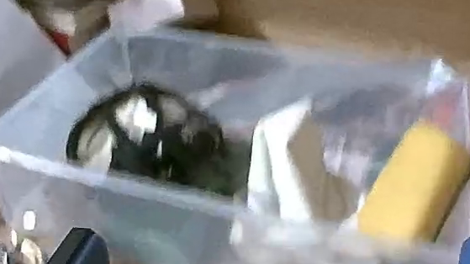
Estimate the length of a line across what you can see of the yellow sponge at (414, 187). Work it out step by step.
True span: about 3.8 cm
Endpoints: (382, 169), (452, 209)
Span in pixels = sqrt((452 - 382)^2 + (209 - 169)^2) = 81 px
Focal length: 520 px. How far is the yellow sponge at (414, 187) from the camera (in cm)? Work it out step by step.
Depth = focal length * true span / span in pixels = 520 * 3.8 / 81 = 24.4 cm
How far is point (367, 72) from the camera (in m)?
0.34
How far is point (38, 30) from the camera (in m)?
0.39
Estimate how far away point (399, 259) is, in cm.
20.6
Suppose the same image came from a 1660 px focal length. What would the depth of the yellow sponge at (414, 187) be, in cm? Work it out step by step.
Depth = focal length * true span / span in pixels = 1660 * 3.8 / 81 = 77.9 cm
